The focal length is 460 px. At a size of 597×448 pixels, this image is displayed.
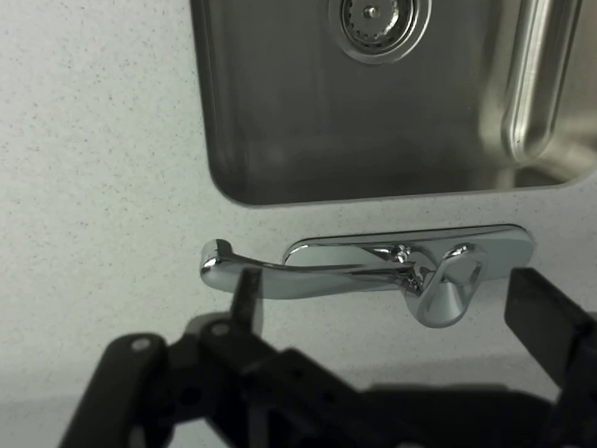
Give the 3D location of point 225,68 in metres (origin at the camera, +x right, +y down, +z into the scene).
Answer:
(-0.080, -0.170, 0.498)

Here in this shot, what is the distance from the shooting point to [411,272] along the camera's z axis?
0.417 metres

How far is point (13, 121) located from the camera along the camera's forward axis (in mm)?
369

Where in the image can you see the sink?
(403, 137)

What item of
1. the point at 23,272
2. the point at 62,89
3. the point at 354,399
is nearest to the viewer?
the point at 354,399

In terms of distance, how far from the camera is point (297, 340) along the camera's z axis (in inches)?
20.03

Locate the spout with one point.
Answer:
[292,286]

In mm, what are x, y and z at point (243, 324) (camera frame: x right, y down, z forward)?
(-15, 27, 122)

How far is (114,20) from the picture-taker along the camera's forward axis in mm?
344

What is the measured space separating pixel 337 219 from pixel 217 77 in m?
0.206

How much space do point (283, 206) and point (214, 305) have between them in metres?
0.132

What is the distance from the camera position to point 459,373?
55.2cm

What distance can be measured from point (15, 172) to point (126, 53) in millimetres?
143

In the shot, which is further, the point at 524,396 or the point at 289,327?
the point at 289,327

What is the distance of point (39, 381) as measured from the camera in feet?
1.606

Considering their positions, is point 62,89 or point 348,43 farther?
point 348,43

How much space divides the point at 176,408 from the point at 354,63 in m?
0.475

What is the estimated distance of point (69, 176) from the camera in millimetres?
394

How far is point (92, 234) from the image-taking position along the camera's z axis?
422mm
